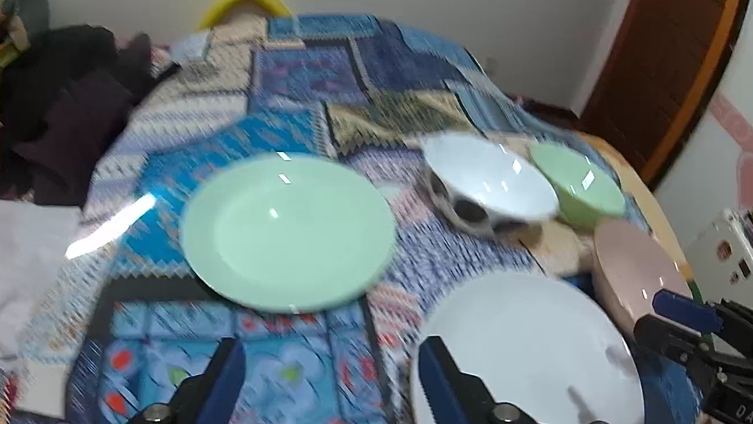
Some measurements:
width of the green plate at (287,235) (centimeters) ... 17.8
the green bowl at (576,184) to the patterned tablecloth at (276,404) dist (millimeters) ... 432
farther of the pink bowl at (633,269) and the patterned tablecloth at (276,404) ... pink bowl
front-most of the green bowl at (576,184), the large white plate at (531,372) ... large white plate
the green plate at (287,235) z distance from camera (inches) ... 11.4
